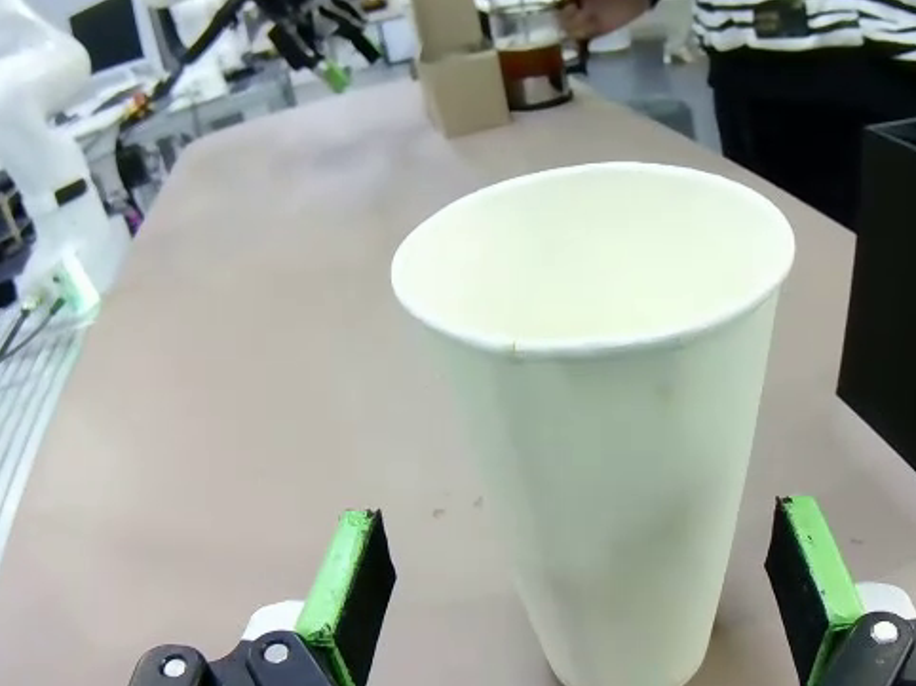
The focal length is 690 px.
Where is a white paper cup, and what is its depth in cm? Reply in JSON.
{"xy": [614, 426], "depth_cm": 13.0}
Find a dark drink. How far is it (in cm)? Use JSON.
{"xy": [533, 65], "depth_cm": 81.9}
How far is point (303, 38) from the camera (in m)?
0.668
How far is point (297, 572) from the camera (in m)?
0.284
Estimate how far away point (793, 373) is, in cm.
35.3
